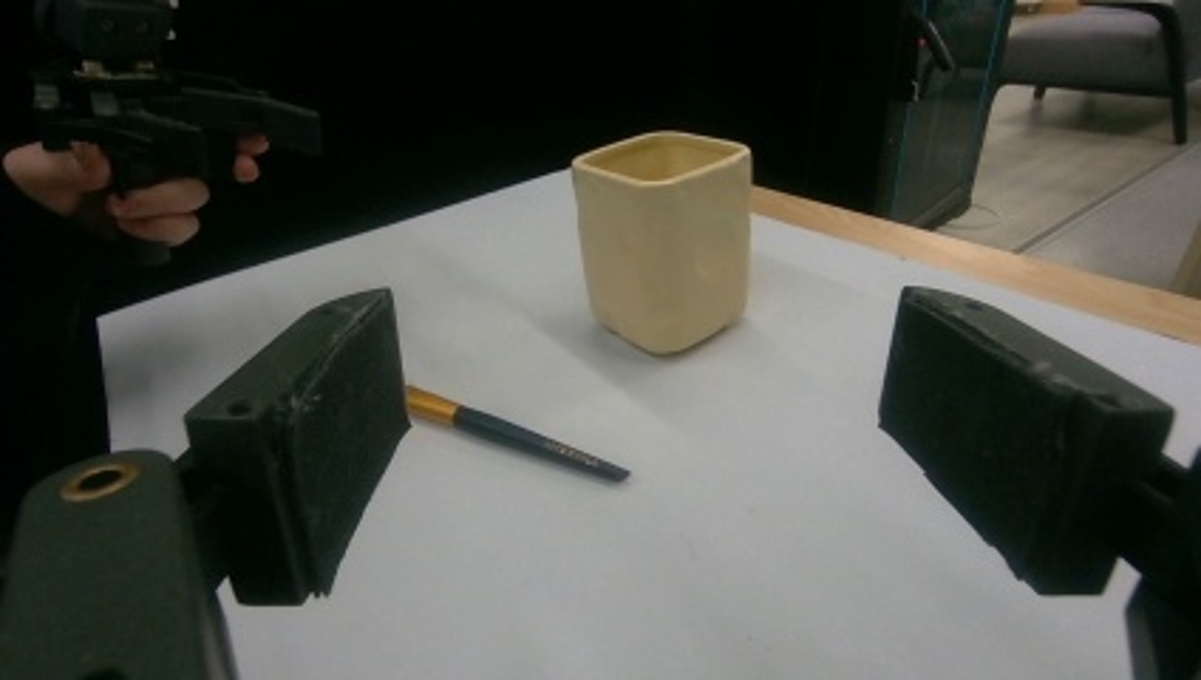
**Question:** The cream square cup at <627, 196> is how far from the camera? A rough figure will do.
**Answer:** 32 centimeters

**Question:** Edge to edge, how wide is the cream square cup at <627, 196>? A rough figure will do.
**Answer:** 10 centimeters

